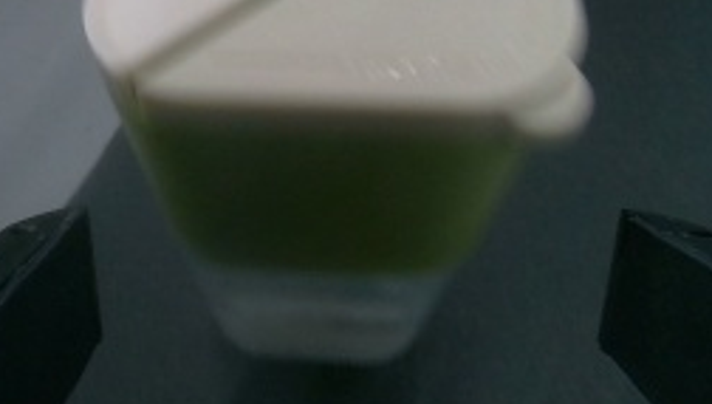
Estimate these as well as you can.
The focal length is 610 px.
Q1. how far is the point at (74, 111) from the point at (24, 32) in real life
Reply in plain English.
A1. Between the point at (24, 32) and the point at (74, 111), the distance is 21.7 centimeters.

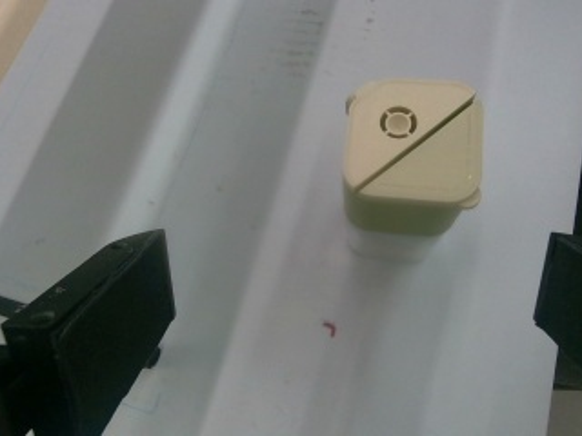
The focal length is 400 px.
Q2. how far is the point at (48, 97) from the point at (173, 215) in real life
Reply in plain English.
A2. Between the point at (173, 215) and the point at (48, 97), the distance is 16.8 centimeters.

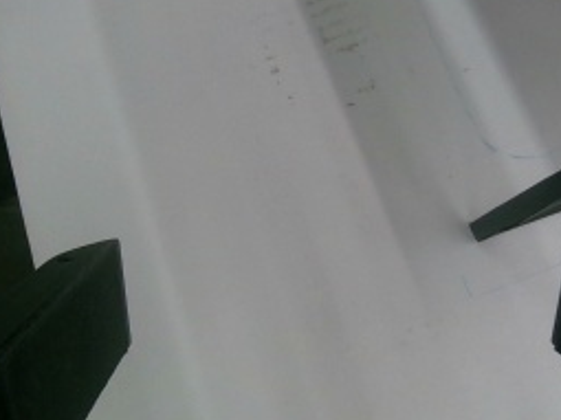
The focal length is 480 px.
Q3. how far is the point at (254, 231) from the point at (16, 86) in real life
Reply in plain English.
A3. Between the point at (16, 86) and the point at (254, 231), the distance is 19.9 centimeters.

